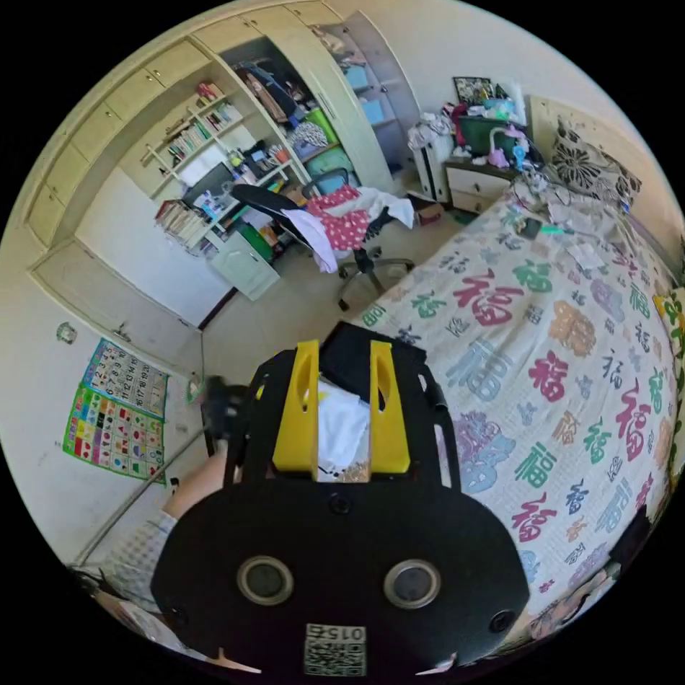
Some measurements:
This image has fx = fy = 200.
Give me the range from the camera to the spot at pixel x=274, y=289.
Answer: About 187.5 centimetres.
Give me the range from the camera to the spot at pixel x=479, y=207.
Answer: About 100.4 centimetres.
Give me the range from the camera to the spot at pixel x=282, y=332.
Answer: About 151.9 centimetres.
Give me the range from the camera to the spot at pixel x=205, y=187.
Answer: About 123.5 centimetres.
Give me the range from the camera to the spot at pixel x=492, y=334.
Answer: About 43.9 centimetres.
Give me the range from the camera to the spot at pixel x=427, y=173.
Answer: About 119.2 centimetres.
